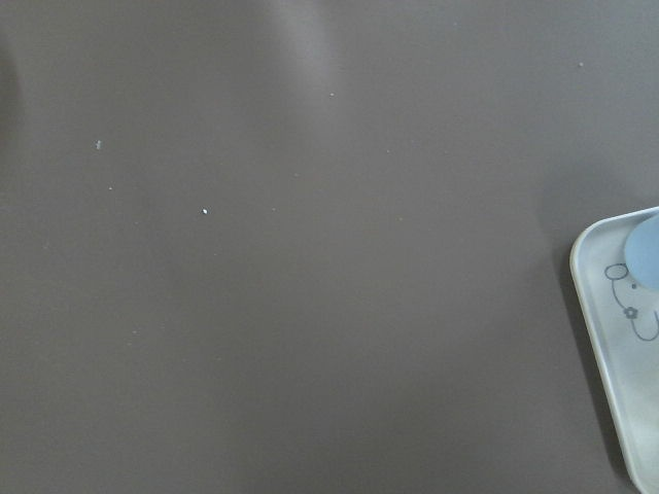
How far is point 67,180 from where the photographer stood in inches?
14.99

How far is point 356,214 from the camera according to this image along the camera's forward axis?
1.239 feet

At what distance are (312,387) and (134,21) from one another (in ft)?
1.076

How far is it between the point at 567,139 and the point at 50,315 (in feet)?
1.412

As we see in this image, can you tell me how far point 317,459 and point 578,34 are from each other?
397 millimetres

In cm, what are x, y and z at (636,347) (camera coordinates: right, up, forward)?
(23.6, -7.5, 36.7)

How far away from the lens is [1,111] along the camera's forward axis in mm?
385

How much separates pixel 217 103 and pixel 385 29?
0.488 feet

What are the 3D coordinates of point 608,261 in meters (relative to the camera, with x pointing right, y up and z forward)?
(0.216, -0.009, 0.371)

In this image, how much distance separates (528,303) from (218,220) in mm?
250

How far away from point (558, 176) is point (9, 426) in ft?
1.542

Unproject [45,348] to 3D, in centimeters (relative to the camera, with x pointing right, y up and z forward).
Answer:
(-22.1, -7.7, 37.1)

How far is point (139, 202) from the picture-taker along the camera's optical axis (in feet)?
1.244

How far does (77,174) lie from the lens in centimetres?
38.1

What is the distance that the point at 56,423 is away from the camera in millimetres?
367

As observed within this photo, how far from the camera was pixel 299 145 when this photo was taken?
15.04 inches

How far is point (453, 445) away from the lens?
1.195 feet

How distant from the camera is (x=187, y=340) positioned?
37.1cm
